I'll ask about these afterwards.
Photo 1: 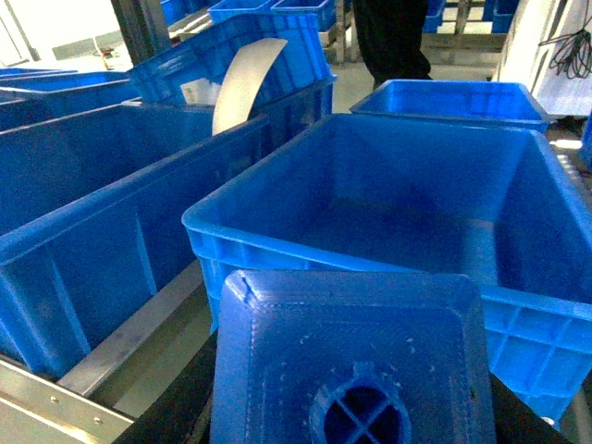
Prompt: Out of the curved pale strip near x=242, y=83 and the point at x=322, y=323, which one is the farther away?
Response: The curved pale strip near x=242, y=83.

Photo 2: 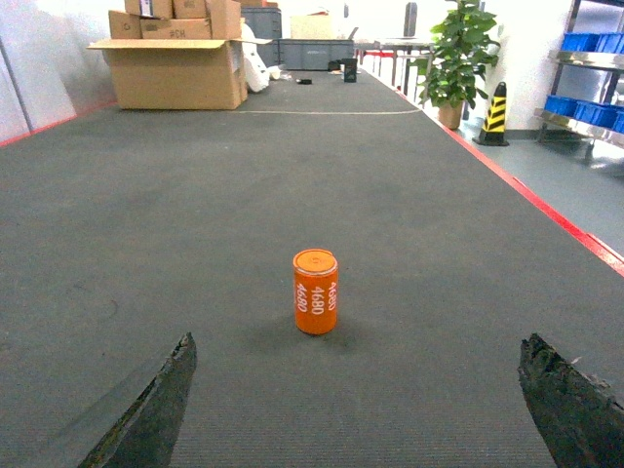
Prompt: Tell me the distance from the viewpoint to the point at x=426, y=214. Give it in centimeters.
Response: 66.9 centimeters.

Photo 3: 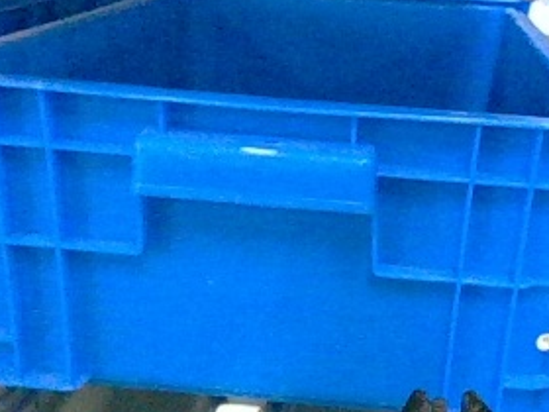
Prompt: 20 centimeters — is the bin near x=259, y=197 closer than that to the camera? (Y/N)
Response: N.

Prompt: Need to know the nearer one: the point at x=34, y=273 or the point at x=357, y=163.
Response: The point at x=357, y=163.

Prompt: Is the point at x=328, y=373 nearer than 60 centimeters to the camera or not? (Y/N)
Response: Y.

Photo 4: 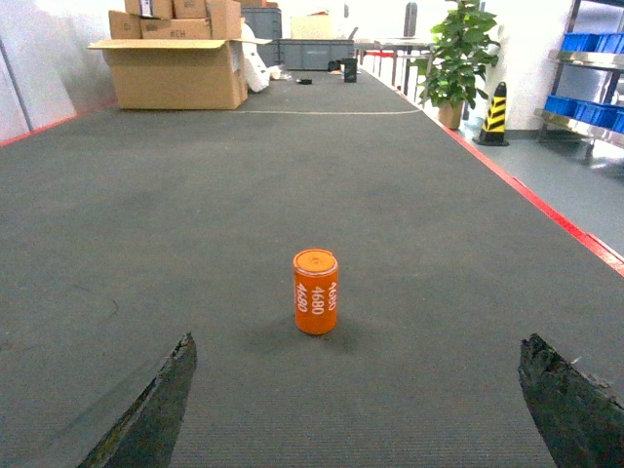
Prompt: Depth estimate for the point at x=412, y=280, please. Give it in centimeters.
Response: 48.9 centimeters.

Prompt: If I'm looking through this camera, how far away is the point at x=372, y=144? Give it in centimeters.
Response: 105.5 centimeters.

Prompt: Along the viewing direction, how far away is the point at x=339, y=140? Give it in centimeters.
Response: 108.6 centimeters.

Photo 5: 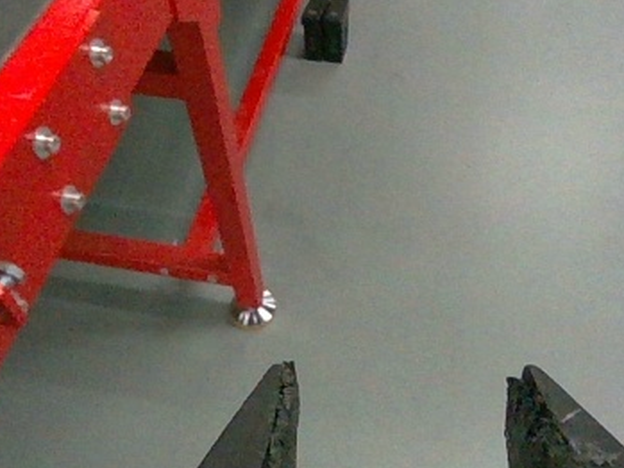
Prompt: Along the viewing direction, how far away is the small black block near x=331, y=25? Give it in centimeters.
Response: 160.7 centimeters.

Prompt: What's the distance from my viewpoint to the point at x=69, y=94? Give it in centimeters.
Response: 46.1 centimeters.

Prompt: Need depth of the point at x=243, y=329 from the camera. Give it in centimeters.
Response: 124.6 centimeters.

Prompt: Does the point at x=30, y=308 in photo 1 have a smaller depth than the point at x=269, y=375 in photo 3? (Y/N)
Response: Y.

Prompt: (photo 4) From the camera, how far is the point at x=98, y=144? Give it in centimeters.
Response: 106.2 centimeters.

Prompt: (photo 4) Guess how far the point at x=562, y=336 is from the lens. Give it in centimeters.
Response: 40.2 centimeters.

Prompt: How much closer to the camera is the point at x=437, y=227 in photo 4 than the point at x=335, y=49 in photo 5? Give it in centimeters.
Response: 104.2 centimeters.

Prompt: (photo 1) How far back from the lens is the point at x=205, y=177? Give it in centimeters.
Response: 51.9 centimeters.

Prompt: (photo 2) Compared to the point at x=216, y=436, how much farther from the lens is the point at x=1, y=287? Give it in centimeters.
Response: 16.8 centimeters.

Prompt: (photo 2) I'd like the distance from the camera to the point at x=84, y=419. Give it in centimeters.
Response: 6.9 centimeters.

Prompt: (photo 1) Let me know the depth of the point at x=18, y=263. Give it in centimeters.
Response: 30.2 centimeters.

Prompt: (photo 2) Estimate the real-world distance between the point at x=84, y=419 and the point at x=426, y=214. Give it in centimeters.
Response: 64.7 centimeters.

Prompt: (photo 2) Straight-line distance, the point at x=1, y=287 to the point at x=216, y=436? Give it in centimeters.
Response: 36.4 centimeters.

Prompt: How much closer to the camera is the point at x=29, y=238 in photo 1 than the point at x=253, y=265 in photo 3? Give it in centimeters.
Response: 7.8 centimeters.

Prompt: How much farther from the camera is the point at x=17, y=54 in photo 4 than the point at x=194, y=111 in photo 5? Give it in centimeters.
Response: 33.7 centimeters.

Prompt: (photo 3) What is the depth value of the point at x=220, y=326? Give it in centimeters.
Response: 39.4 centimeters.

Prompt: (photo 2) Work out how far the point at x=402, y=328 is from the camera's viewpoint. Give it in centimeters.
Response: 41.1 centimeters.

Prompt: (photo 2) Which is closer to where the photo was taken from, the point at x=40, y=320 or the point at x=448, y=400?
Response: The point at x=448, y=400.

